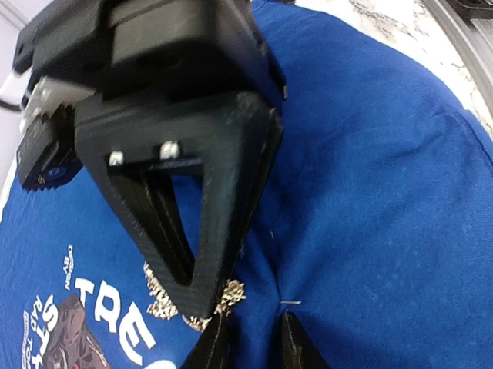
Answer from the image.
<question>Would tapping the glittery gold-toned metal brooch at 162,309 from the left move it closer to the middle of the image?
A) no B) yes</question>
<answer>B</answer>
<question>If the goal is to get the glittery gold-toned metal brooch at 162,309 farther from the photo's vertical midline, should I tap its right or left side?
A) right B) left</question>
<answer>A</answer>
